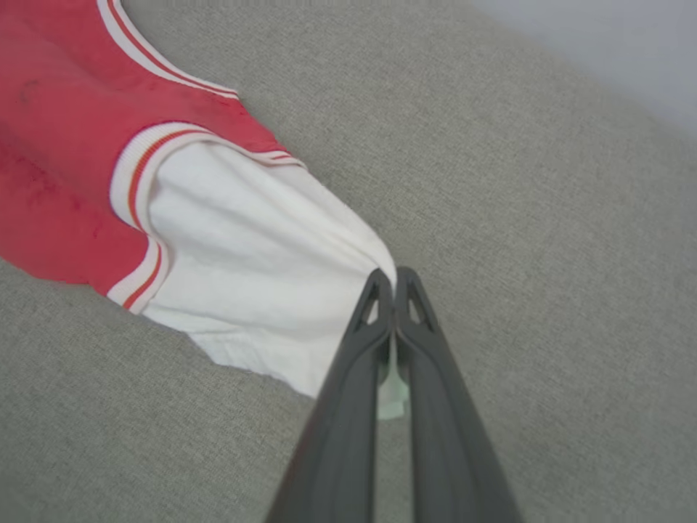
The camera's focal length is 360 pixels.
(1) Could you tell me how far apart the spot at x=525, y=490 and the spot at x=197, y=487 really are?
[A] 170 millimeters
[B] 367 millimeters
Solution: [A]
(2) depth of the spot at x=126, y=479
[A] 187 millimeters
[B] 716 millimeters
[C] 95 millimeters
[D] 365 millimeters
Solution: [A]
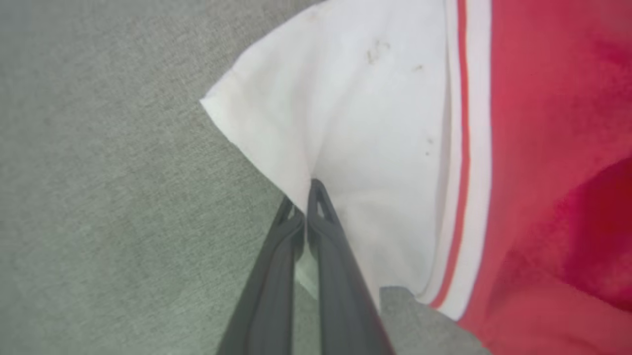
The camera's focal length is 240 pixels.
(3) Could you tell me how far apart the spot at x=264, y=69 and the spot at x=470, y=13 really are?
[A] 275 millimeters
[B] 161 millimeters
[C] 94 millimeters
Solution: [C]
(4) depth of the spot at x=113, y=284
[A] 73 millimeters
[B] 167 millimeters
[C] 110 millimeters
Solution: [C]
